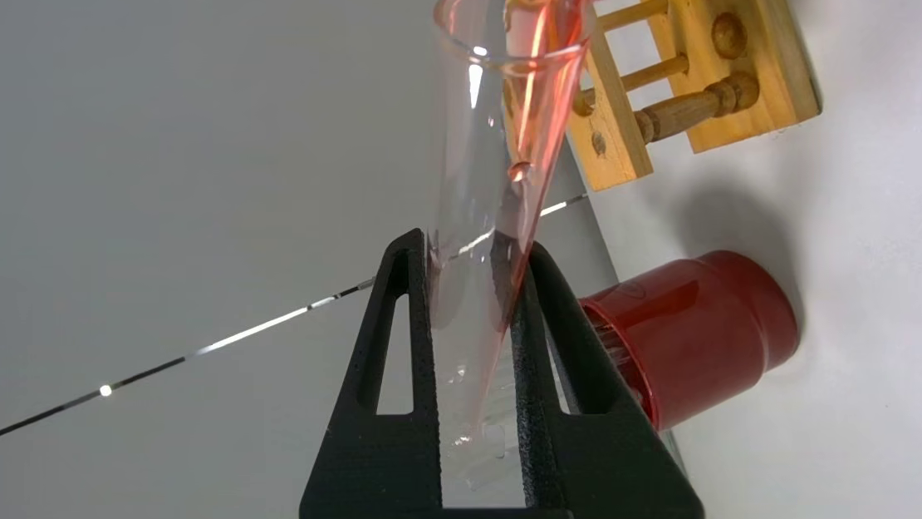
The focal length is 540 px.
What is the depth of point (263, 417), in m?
0.407
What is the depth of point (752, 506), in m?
0.379
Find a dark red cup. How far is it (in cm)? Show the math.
Location: (696, 327)
Endpoints: (666, 264), (731, 396)
Span in pixels = sqrt((731 - 666)**2 + (396 - 264)**2) = 147 px
Actual span ~ 7.3 cm
Depth = focal length * actual span / span in pixels = 540 * 7.3 / 147 = 26.8 cm
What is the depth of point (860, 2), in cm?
18.6
